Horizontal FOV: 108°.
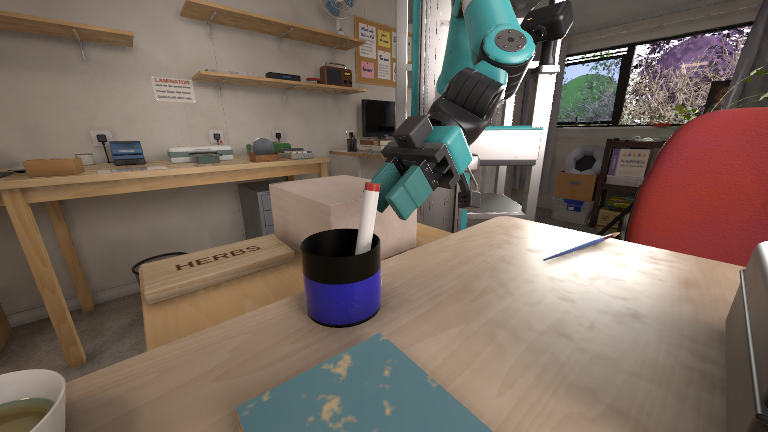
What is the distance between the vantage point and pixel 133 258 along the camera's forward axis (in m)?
1.738

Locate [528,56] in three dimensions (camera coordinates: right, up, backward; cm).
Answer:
(18.7, 20.6, -36.7)

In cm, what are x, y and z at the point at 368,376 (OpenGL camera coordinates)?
(-1.1, -11.8, -20.9)

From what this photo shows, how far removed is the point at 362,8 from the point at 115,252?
2.510 metres

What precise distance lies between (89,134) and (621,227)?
3797mm

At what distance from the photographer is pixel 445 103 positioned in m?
0.365

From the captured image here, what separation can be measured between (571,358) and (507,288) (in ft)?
0.384

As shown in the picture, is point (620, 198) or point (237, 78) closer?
point (237, 78)

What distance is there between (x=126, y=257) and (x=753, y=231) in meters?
2.596

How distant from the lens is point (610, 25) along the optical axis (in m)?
2.849

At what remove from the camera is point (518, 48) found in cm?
36.5

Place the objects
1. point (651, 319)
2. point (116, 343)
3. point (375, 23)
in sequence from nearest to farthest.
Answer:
point (651, 319)
point (116, 343)
point (375, 23)

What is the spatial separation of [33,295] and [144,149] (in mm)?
937

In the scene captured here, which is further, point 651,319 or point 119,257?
point 119,257

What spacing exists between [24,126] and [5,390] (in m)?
1.952

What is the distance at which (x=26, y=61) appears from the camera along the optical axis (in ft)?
4.356

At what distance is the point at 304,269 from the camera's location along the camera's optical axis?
0.293 metres

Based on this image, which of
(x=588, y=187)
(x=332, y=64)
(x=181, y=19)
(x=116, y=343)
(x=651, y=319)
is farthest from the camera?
(x=588, y=187)

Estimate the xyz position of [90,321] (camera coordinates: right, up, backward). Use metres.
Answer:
(-1.554, -0.559, -1.506)

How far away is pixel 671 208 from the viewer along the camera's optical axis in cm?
68.8

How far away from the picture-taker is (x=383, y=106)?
2552mm

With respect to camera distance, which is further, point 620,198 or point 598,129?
point 598,129

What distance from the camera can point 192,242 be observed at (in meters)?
1.927
